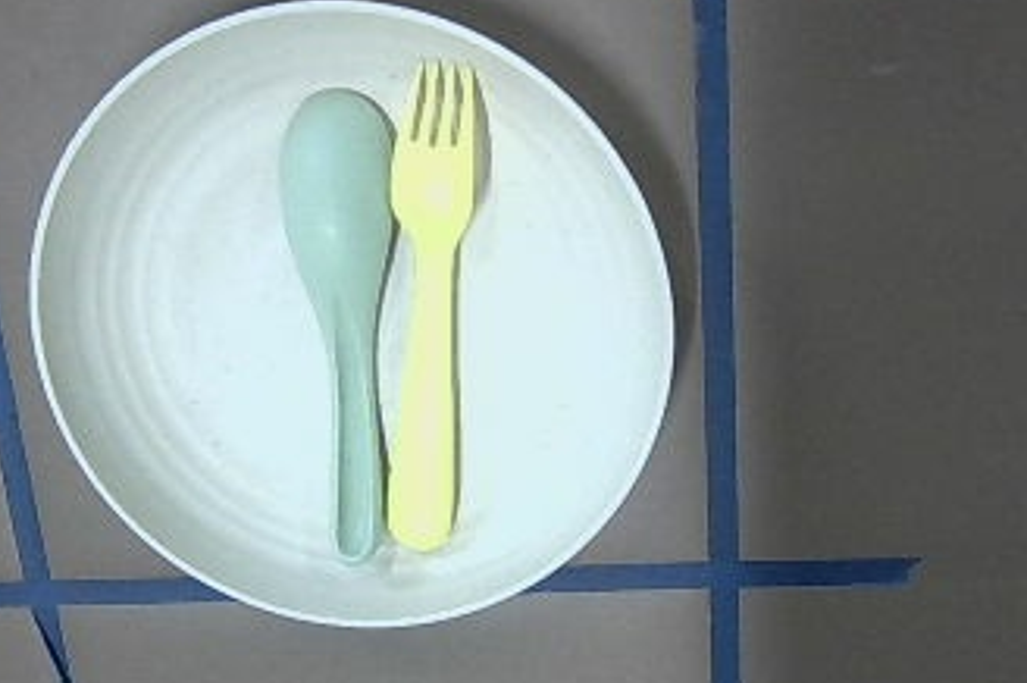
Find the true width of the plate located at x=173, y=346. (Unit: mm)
199 mm
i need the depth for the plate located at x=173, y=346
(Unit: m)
0.481 m
